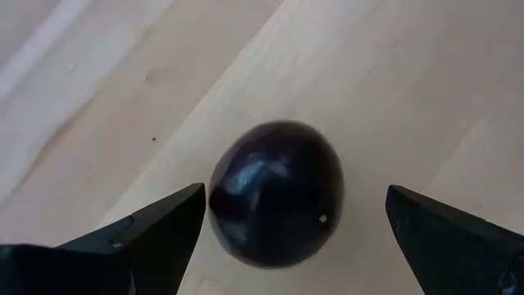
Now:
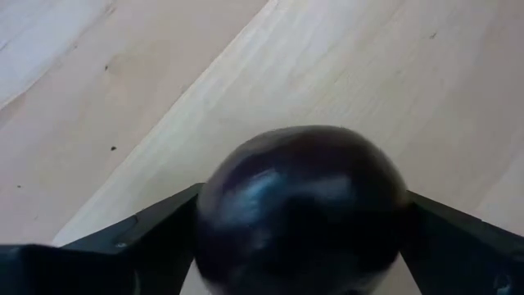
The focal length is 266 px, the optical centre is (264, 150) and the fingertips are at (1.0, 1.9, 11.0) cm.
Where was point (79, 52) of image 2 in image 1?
[126, 67]
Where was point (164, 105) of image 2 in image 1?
[190, 104]
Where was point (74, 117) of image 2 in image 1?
[124, 117]
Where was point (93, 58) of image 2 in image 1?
[137, 71]
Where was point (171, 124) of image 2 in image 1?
[196, 118]
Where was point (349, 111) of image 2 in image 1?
[332, 101]
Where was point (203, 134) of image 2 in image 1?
[220, 125]
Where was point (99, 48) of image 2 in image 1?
[141, 64]
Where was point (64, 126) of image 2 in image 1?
[117, 124]
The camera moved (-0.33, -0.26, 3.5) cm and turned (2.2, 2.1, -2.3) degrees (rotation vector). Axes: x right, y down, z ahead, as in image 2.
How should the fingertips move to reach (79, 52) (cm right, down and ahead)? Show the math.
In image 1: (126, 67)
Lens distortion: small
With the camera's turn undone = (126, 67) rotated by (-2.2, -2.1, 2.3) degrees = (118, 71)
Shift in x = 118 − 79 = 39 px
Pixels from centre = 118 − 264 = -146 px
Depth = (focal length × move right − pixels from centre × move ahead) / shift = (266 × (-0.33) − (-146) × 3.5) / 39 = (-87.78 − (-511)) / 39 = 423.22 / 39 = 10.9 cm
Right of the camera = (x − centre x) × depth / focal length = (79 − 264) × 10.9 / 266 = -7.6 cm
Down from the camera = (y − centre y) × depth / focal length = (52 − 150) × 10.9 / 266 = -4.0 cm
From the fingertips = (right, down, depth) − fingertips = (-7.6, -4.0, 10.9) − (1.0, 1.9, 11.0) = (-8.6, -5.9, -0.1) cm
If I closed now, would that point be between the fingertips? no
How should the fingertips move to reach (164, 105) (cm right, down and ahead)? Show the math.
In image 1: (190, 104)
Lens distortion: small
With the camera's turn undone = (190, 104) rotated by (-2.2, -2.1, 2.3) degrees = (182, 111)
Shift in x = 182 − 164 = 18 px
Pixels from centre = 182 − 264 = -82 px
Depth = (focal length × move right − pixels from centre × move ahead) / shift = (266 × (-0.33) − (-82) × 3.5) / 18 = (-87.78 − (-287)) / 18 = 199.22 / 18 = 11.1 cm
Right of the camera = (x − centre x) × depth / focal length = (164 − 264) × 11.1 / 266 = -4.2 cm
Down from the camera = (y − centre y) × depth / focal length = (105 − 150) × 11.1 / 266 = -1.9 cm
From the fingertips = (right, down, depth) − fingertips = (-4.2, -1.9, 11.1) − (1.0, 1.9, 11.0) = (-5.2, -3.8, 0.1) cm
If I closed now, would that point be between the fingertips? no
